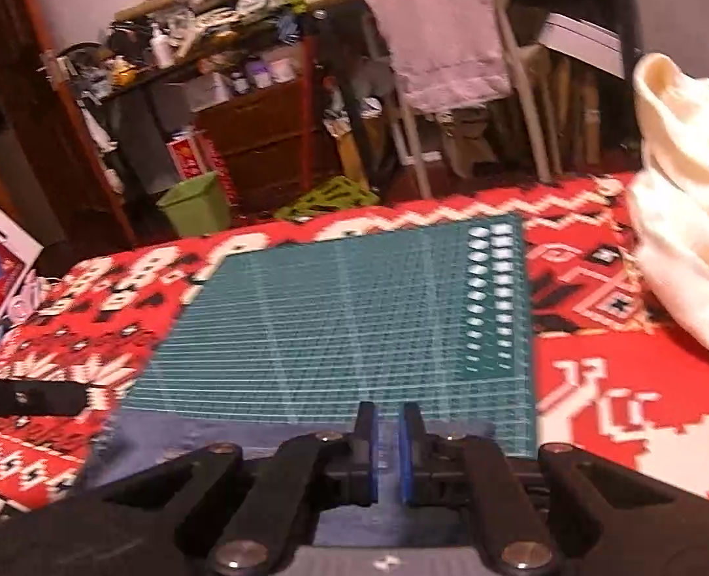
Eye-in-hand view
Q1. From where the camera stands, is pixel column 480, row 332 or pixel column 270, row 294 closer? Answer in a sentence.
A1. Weighing pixel column 480, row 332 against pixel column 270, row 294 for camera distance, the nearer is pixel column 480, row 332.

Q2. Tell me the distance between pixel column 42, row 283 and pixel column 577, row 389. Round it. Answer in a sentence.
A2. The estimated distance from pixel column 577, row 389 to pixel column 42, row 283 is 1.7 m.

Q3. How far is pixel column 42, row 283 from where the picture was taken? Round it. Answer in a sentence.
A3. The estimated depth of pixel column 42, row 283 from the camera is 1.5 m.

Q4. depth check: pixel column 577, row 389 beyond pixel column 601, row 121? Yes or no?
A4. no

